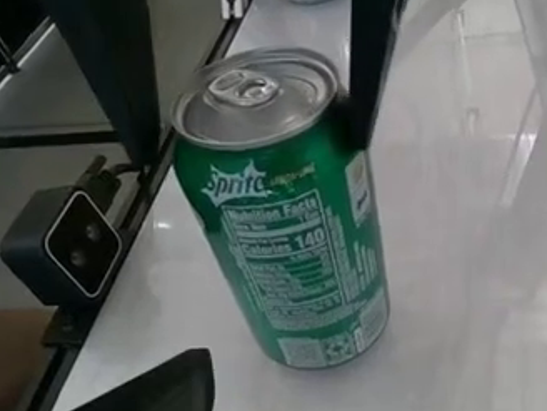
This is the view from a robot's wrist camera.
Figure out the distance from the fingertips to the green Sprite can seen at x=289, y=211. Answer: About 7.5 cm
